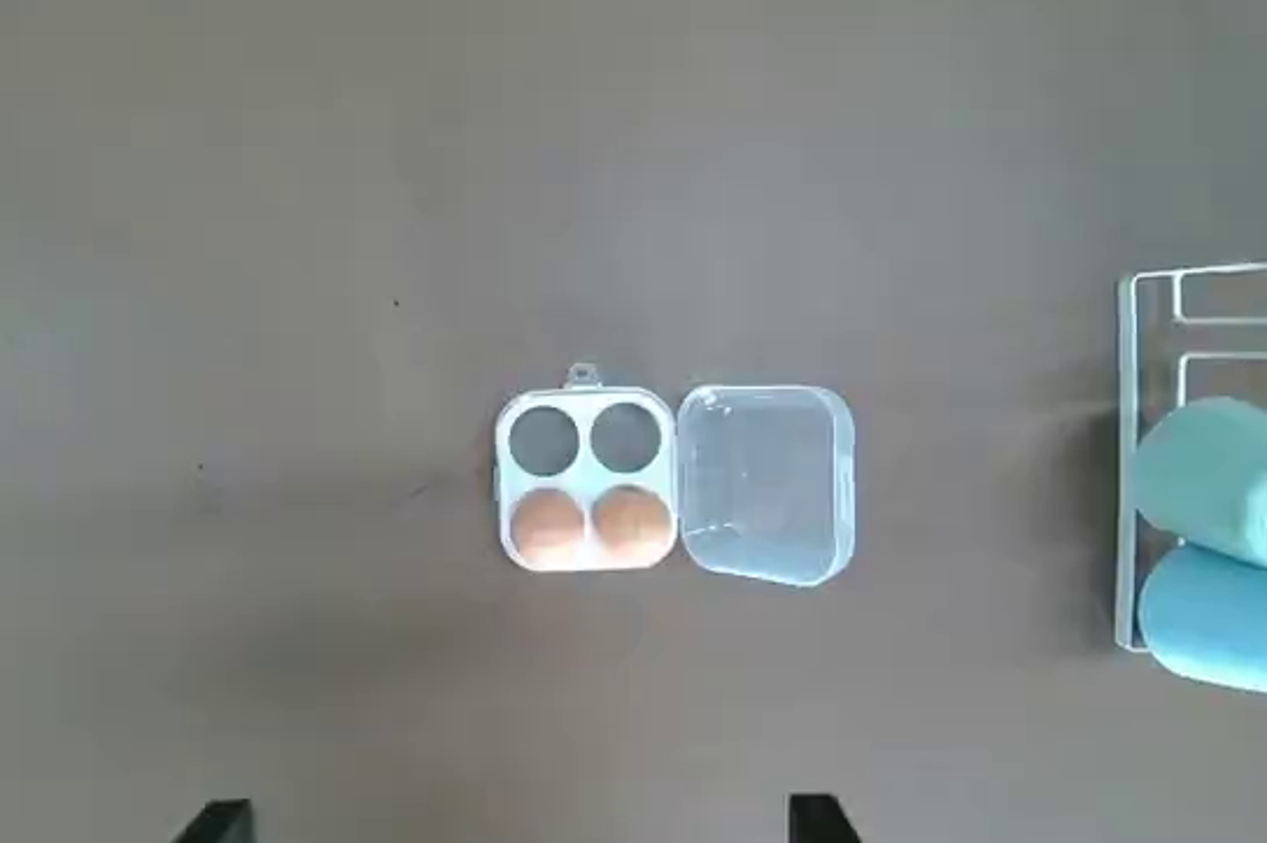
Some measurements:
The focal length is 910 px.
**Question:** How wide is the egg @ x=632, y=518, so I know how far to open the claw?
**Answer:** 0.043 m

